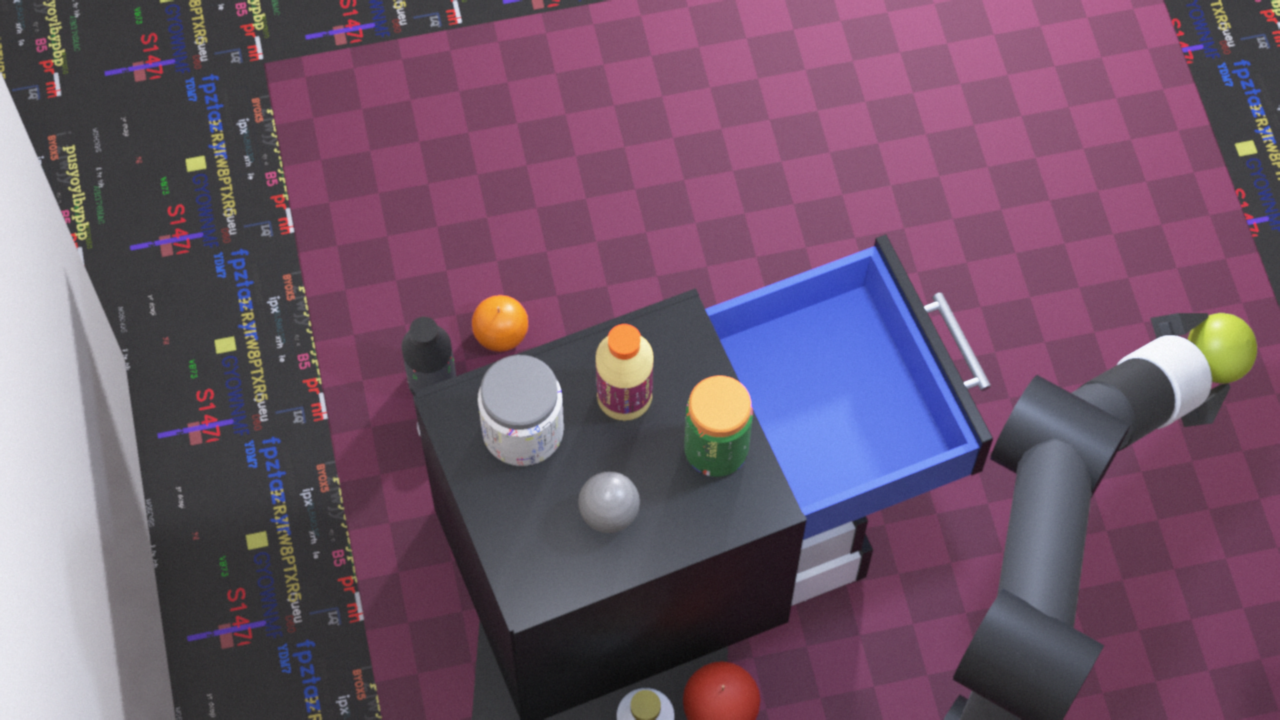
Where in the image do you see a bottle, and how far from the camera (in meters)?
(427,354), 2.539 meters

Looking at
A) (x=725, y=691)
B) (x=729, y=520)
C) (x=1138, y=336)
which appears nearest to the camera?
(x=729, y=520)

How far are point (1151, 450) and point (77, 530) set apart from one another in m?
1.173

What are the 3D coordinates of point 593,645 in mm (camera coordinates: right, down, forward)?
(-45, 276, 2332)

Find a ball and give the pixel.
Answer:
(609, 502)

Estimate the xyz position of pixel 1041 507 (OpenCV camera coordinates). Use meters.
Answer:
(0.360, 0.132, 2.162)

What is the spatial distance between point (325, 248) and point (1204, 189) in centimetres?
100.1

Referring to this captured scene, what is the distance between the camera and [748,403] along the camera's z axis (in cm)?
220.0

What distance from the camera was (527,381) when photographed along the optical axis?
87.39 inches

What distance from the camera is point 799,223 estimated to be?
272.9 cm

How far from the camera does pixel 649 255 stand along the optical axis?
8.891 feet

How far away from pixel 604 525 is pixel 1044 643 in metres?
0.423

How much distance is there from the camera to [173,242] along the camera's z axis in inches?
137.64

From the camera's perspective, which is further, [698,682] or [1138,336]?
[1138,336]

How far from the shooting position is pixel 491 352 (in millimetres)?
2656

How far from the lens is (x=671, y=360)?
2.335 meters

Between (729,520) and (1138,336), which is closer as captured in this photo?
(729,520)

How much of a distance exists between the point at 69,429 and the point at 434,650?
1.759 ft

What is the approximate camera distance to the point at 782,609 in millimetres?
2474
